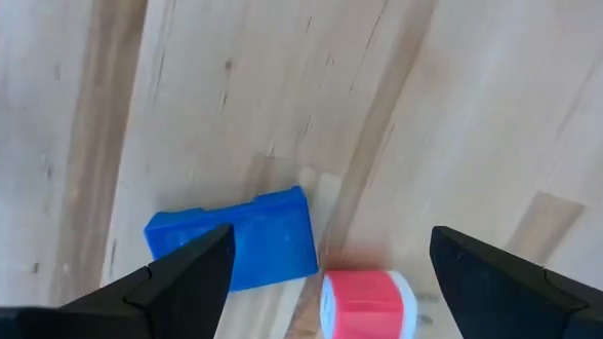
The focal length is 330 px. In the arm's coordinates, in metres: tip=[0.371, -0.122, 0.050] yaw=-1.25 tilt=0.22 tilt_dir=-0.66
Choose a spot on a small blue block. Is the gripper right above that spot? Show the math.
Small blue block: pixel (271, 221)
Spot straight below the gripper: (315, 222)
Gap right in the picture ≈ -0.018 m
Gap up in the picture ≈ 0.002 m
Picture right, in the arm's axes = (cos(yaw), sin(yaw)) = (cos(-1.25), sin(-1.25)) = (0.315, -0.949)
Picture up, in the arm's axes = (-sin(yaw), cos(yaw)) = (0.949, 0.315)
Move = gap right × picture right + gap up × picture up = -0.018 × (0.315, -0.949) + 0.002 × (0.949, 0.315) = (-0.004, 0.018) m
New position = tip + move = (0.371, -0.122) + (-0.004, 0.018) = (0.367, -0.104) m
Length of the move = √((-0.004)² + 0.018²) = 0.018 m
Lined up (within 0.02 m)? 0.018 < 0.02, so yes
